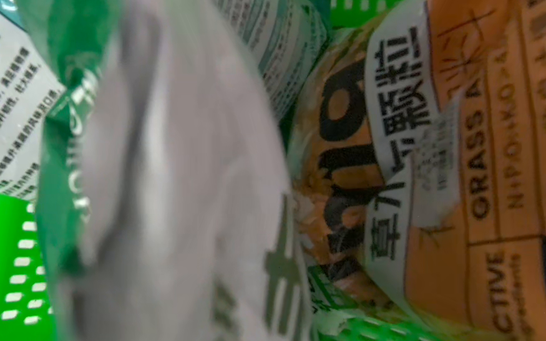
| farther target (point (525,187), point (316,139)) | point (316,139) |
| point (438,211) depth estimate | 11 centimetres |
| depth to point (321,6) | 20 centimetres |
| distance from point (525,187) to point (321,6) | 14 centimetres |
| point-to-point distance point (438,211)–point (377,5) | 13 centimetres |
